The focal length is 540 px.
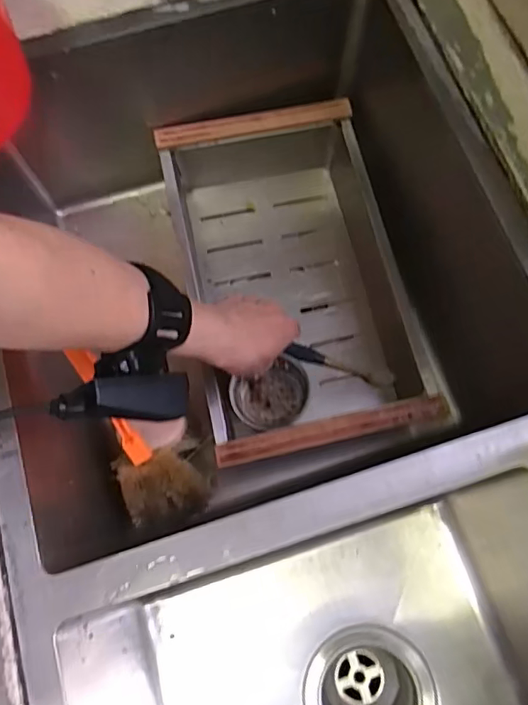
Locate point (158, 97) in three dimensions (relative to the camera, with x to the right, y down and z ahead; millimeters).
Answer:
(-100, -241, 513)

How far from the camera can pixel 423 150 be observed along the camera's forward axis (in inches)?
26.71

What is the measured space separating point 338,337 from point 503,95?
0.842ft

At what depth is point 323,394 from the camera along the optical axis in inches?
21.49

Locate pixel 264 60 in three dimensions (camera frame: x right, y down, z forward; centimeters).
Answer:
(0.0, -27.8, 51.4)

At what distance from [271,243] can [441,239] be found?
0.323 metres

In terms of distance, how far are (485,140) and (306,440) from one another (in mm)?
273

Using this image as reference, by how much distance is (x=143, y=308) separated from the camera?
318 millimetres

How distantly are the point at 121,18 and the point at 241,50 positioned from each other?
10.9cm

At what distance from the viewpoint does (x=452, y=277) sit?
83.3 centimetres

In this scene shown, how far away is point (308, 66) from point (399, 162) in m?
0.218

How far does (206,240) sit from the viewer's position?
23.42 inches

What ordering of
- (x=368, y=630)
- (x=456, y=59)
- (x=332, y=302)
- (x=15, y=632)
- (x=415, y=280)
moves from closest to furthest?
1. (x=15, y=632)
2. (x=456, y=59)
3. (x=368, y=630)
4. (x=332, y=302)
5. (x=415, y=280)

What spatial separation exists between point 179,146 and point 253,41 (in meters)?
0.121

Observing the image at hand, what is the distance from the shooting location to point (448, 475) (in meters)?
0.333

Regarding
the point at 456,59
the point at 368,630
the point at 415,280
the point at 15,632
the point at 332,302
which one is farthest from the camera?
the point at 415,280

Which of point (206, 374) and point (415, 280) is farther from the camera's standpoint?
point (415, 280)

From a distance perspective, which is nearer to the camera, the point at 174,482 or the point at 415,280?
the point at 174,482

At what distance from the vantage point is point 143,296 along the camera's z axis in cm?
32.1

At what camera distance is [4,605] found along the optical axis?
0.315m

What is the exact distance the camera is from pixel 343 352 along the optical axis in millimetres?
556

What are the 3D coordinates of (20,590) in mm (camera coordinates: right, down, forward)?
(-144, 140, 318)

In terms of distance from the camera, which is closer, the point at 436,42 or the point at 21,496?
the point at 21,496
